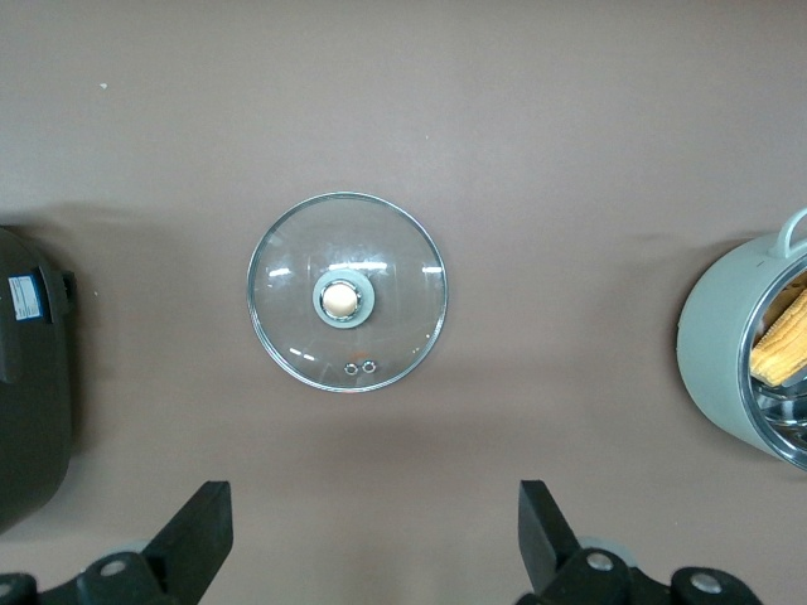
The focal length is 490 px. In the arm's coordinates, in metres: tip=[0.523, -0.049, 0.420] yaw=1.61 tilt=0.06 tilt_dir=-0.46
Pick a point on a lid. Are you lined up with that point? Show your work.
Lid: pixel (290, 290)
Going straight down, the gripper lands at: (409, 308)
Offset right in the picture ≈ -0.142 m
Offset up in the picture ≈ 0.025 m
Picture right, in the arm's axes = (cos(yaw), sin(yaw)) = (cos(1.61), sin(1.61)) = (-0.039, 0.999)
Picture up, in the arm's axes = (-sin(yaw), cos(yaw)) = (-0.999, -0.039)
Move = offset right × picture right + offset up × picture up = -0.142 × (-0.039, 0.999) + 0.025 × (-0.999, -0.039) = (-0.019, -0.143) m
New position = tip + move = (0.523, -0.049) + (-0.019, -0.143) = (0.504, -0.192) m
Length of the move = √((-0.019)² + (-0.143)²) = 0.144 m
Lined up (within 0.02 m)? 0.144 ≥ 0.02, so no
